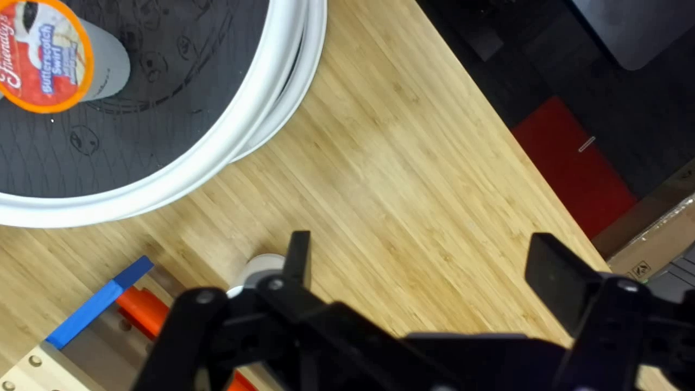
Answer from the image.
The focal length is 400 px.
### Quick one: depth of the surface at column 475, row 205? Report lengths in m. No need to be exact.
0.43 meters

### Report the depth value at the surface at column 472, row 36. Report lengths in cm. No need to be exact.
118 centimeters

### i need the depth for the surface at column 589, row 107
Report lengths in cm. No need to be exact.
128 centimeters

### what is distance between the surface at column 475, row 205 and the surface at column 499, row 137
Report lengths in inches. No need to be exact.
3 inches

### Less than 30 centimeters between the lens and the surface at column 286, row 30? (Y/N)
Y

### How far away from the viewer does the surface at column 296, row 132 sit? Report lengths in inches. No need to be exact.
16 inches

